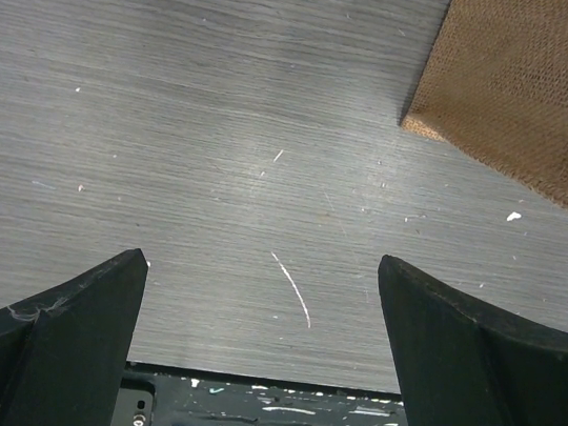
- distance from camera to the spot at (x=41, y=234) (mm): 285
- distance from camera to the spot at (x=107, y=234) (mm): 290
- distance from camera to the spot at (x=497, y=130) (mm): 195
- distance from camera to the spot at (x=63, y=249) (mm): 292
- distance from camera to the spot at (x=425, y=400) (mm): 108
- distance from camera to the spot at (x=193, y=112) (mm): 260
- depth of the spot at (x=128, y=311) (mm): 132
